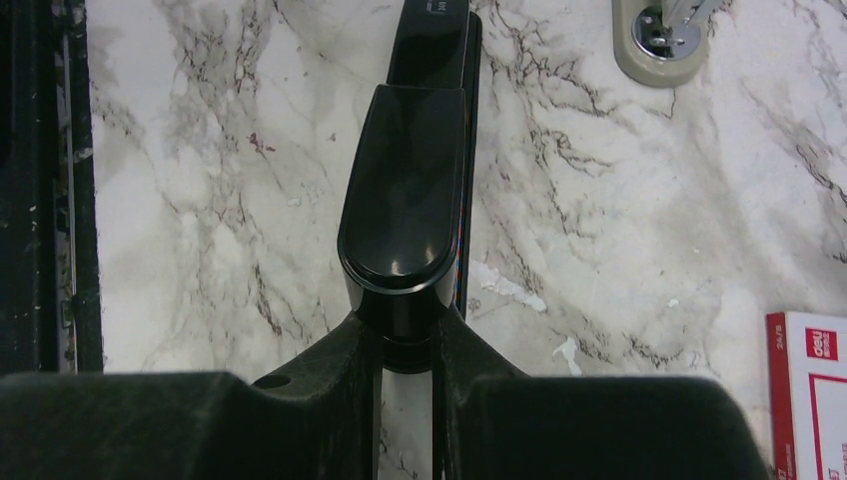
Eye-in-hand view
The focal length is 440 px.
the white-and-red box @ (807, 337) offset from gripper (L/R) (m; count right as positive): 0.136
